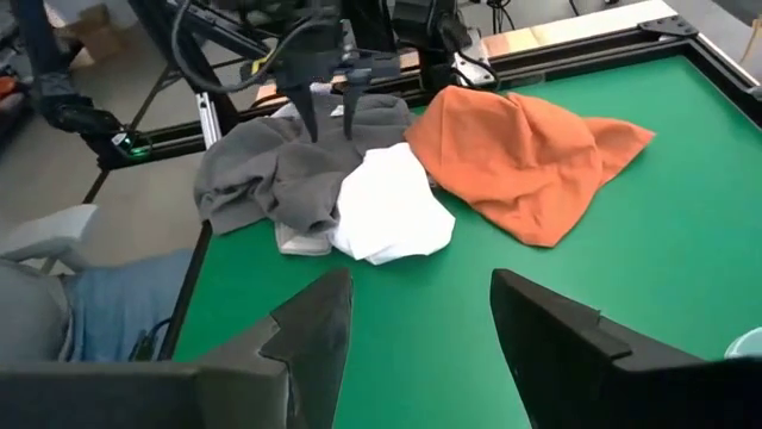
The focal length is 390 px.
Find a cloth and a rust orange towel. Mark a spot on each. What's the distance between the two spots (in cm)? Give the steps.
Cloth: at (395, 224), depth ≈ 43.3 cm
Rust orange towel: at (522, 156), depth ≈ 47.1 cm
Gap across the image ≈ 17.6 cm
Depth gap = 47.1 - 43.3 = 3.8 cm
Distance = √(gap across the image² + depth gap²) = √(17.6² + 3.8²) = 18.0 cm
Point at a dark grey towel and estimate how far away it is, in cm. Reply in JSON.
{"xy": [270, 174], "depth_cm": 50.4}
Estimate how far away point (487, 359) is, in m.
0.365
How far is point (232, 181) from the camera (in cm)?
52.1
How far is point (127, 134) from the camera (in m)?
0.688
